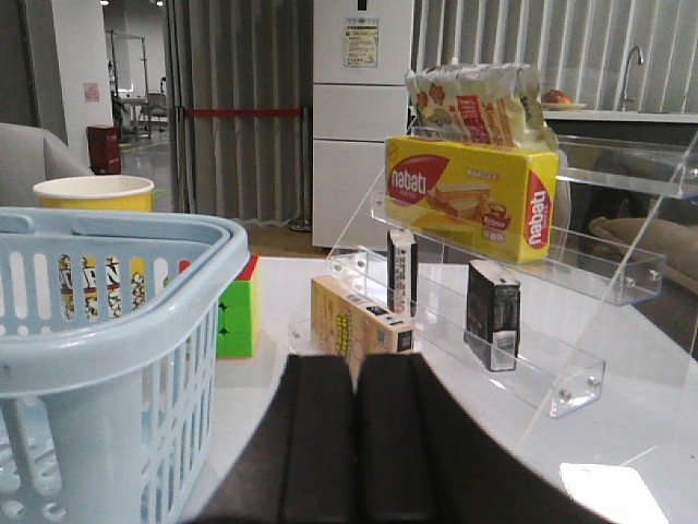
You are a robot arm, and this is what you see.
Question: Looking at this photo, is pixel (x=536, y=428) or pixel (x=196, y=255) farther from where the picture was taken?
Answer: pixel (x=536, y=428)

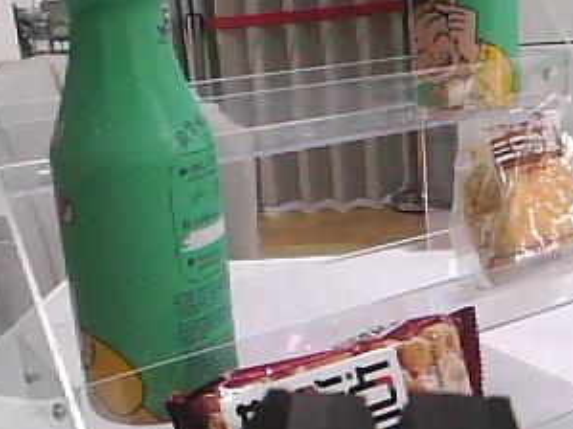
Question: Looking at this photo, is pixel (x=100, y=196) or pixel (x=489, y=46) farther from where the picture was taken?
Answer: pixel (x=489, y=46)

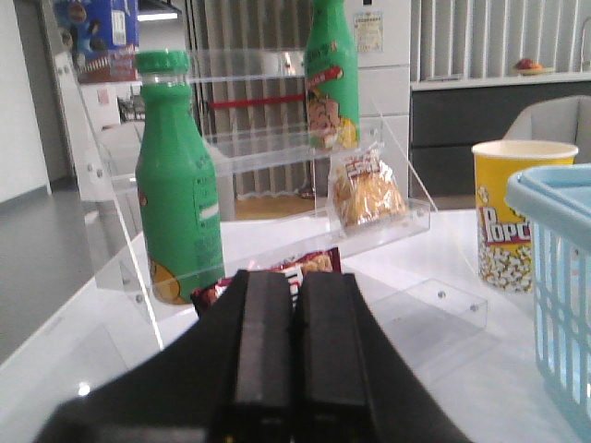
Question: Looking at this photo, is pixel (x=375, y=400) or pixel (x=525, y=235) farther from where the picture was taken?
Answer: pixel (x=525, y=235)

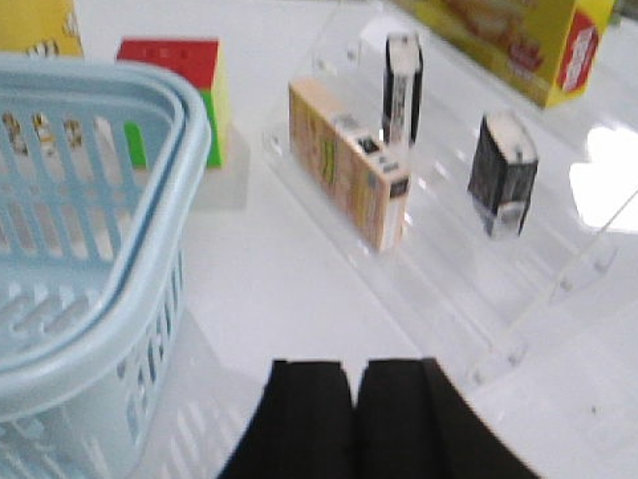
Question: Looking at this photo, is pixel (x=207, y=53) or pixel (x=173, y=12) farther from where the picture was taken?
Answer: pixel (x=173, y=12)

